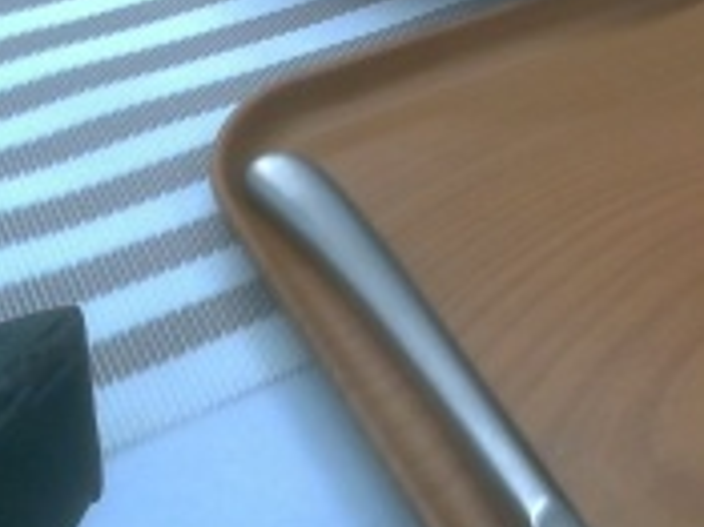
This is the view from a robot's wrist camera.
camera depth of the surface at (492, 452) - 16 centimetres.
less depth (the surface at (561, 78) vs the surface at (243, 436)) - The surface at (243, 436).
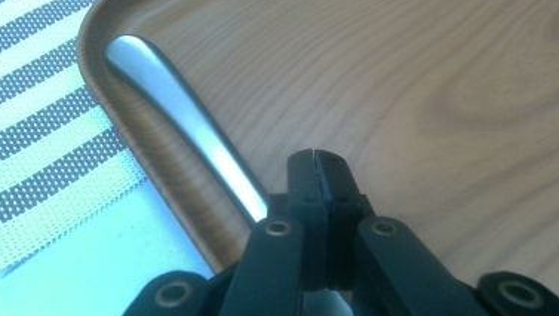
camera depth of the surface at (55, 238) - 11 centimetres.
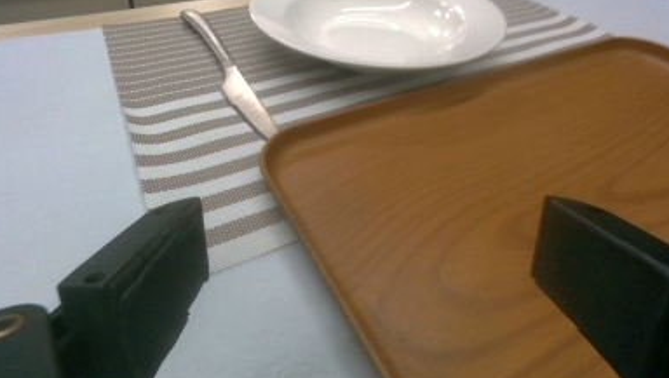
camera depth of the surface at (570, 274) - 8 centimetres.
